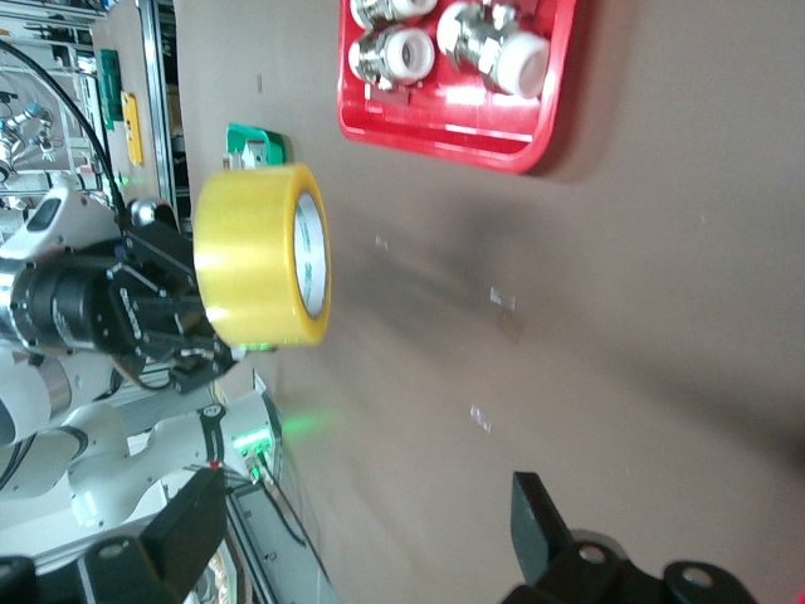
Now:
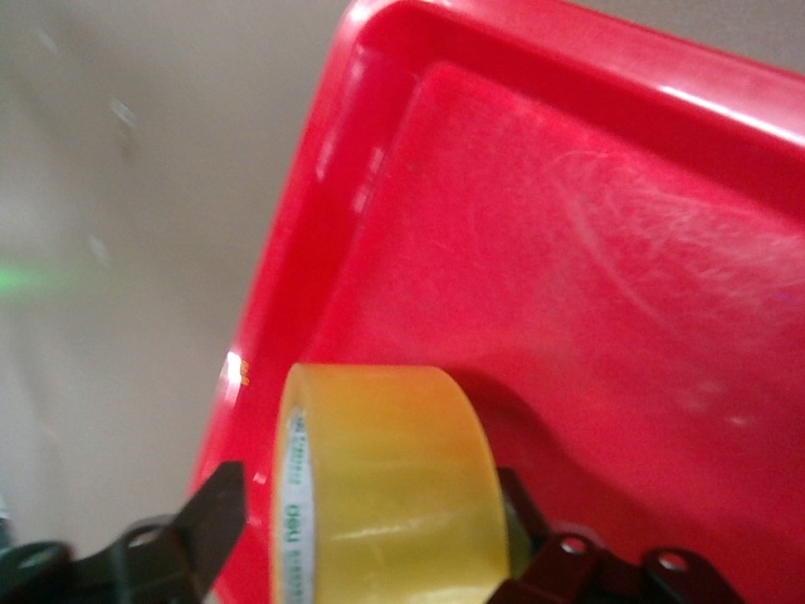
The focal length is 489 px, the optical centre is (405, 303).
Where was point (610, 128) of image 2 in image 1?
out of view
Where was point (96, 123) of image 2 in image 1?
[467, 315]
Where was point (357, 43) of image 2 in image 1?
out of view
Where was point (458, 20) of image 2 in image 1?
out of view
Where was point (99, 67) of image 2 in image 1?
[466, 268]
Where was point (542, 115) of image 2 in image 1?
out of view
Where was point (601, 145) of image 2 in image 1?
out of view
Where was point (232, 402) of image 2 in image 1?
out of view
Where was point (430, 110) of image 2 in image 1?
out of view
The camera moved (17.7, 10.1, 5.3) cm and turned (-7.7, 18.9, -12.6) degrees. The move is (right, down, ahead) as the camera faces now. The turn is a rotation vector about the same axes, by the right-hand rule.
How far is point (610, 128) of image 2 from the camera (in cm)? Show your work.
In image 1: out of view, so can't triangulate
Depth by eye ≈ 14.7 cm
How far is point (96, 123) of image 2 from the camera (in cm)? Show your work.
In image 1: (467, 315)
Lens distortion: small
Without the rotation = (467, 315) rotated by (7.7, -18.9, 12.6) degrees = (308, 244)
Disparity in x = 308 − 96 = 212 px
Pixels from centre = 308 − 405 = -97 px
Depth = (focal length × move right − pixels from centre × move ahead) ÷ disparity = (489 × 17.7 − (-97) × 5.3) ÷ 212 = (8655.3 − (-514.1)) ÷ 212 = 9169.4 ÷ 212 = 43.3 cm
